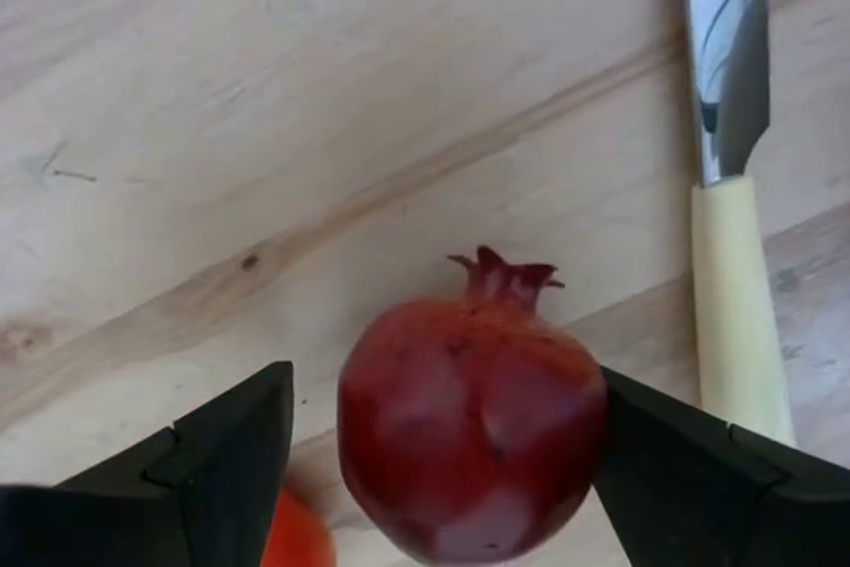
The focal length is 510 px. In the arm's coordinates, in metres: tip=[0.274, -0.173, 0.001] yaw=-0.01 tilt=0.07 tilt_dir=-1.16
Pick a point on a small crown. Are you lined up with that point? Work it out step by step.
Small crown: at (506, 282)
Spot straight below the gripper: (427, 377)
Error right in the image ≈ 0.015 m
Error up in the image ≈ 0.022 m
Image right, in the arm's axes = (cos(yaw), sin(yaw)) = (cos(-0.01), sin(-0.01)) = (1.000, -0.010)
Image up, in the arm's axes = (-sin(yaw), cos(yaw)) = (0.010, 1.000)
Move = error right × image right + error up × image up = 0.015 × (1.000, -0.010) + 0.022 × (0.010, 1.000) = (0.015, 0.022) m
Target = tip + move = (0.274, -0.173) + (0.015, 0.022) = (0.289, -0.151) m
Distance to move = √(0.015² + 0.022²) = 0.027 m
Lined up (within 0.02 m)? 0.027 ≥ 0.02, so no
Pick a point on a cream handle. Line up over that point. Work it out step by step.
Cream handle: at (739, 300)
Spot straight below the gripper: (427, 377)
Error right in the image ≈ 0.062 m
Error up in the image ≈ 0.019 m
Image right, in the arm's axes = (cos(yaw), sin(yaw)) = (cos(-0.01), sin(-0.01)) = (1.000, -0.010)
Image up, in the arm's axes = (-sin(yaw), cos(yaw)) = (0.010, 1.000)
Move = error right × image right + error up × image up = 0.062 × (1.000, -0.010) + 0.019 × (0.010, 1.000) = (0.062, 0.018) m
Target = tip + move = (0.274, -0.173) + (0.062, 0.018) = (0.336, -0.155) m
Distance to move = √(0.062² + 0.018²) = 0.065 m
Lined up to begin with (within 0.02 m)? 0.065 ≥ 0.02, so no
